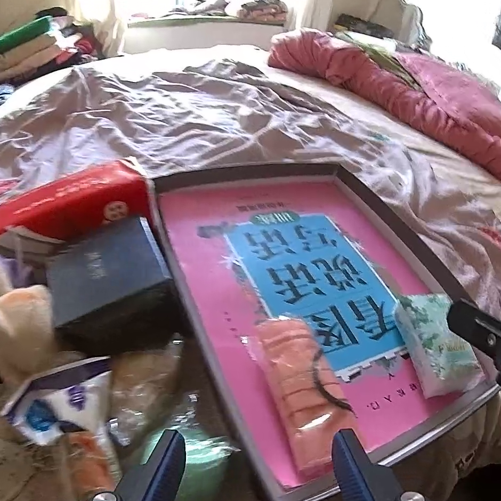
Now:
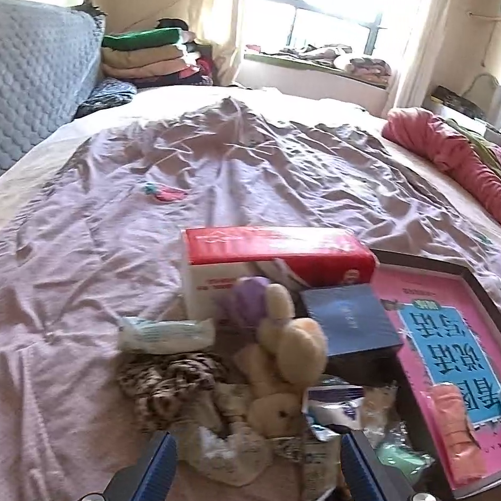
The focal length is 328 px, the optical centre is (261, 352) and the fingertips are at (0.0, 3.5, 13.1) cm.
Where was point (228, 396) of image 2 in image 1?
out of view
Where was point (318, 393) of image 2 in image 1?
[43, 380]
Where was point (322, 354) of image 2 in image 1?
[29, 330]
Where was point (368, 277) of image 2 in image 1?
[143, 206]
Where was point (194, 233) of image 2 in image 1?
out of view
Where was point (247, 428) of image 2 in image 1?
out of view
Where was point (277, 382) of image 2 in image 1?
[19, 374]
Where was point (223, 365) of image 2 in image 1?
out of view
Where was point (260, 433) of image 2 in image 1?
[11, 440]
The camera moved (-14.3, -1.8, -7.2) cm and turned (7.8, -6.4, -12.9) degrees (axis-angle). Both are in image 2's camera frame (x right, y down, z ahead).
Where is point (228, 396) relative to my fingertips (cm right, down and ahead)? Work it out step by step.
In image 1: out of view, so can't triangulate
Depth ≈ 23.9 cm
Right of the camera = (x - centre x) · depth / focal length = (228 - 261) · 23.9 / 328 = -2.4 cm
Down from the camera = (y - centre y) · depth / focal length = (396 - 352) · 23.9 / 328 = 3.2 cm
From the fingertips = (right, down, depth) - fingertips = (-2.4, 3.2, 23.9) - (0.0, 3.5, 13.1) = (-2.4, -0.3, 10.8) cm
Would the fingertips close on that exact spot? no
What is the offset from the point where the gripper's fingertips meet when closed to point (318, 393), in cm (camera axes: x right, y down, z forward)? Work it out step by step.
In image 1: (43, 380)
Lens distortion: too large to triangulate
Depth ≈ 23.0 cm
Right of the camera = (x - centre x) · depth / focal length = (318 - 261) · 23.0 / 328 = 4.0 cm
Down from the camera = (y - centre y) · depth / focal length = (393 - 352) · 23.0 / 328 = 2.9 cm
From the fingertips = (right, down, depth) - fingertips = (4.0, 2.9, 23.0) - (0.0, 3.5, 13.1) = (4.0, -0.6, 9.9) cm
Would the fingertips close on that exact spot? no
